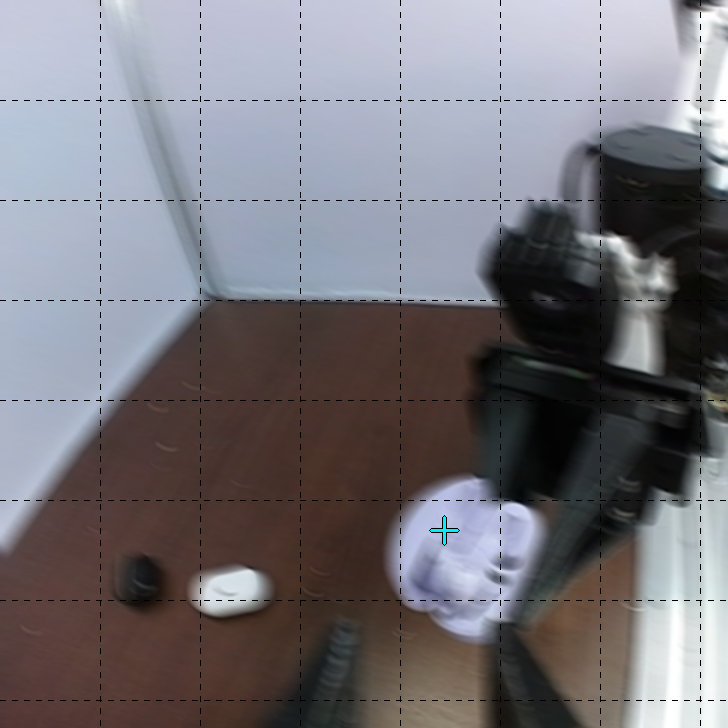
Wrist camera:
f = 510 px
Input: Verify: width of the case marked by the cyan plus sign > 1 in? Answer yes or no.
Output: yes
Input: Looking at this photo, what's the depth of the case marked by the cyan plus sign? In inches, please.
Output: 6
